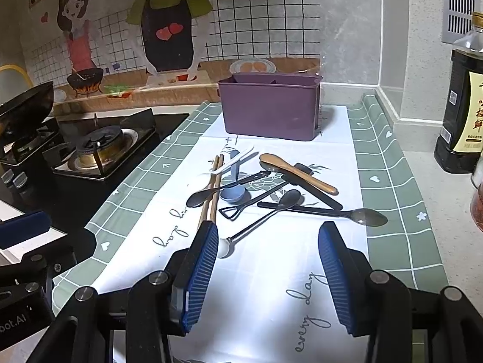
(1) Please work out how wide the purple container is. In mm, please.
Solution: My estimate is 185 millimeters.
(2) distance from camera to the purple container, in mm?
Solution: The camera is 468 millimeters from the purple container.
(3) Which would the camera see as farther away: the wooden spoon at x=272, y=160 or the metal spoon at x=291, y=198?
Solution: The wooden spoon sits farther back.
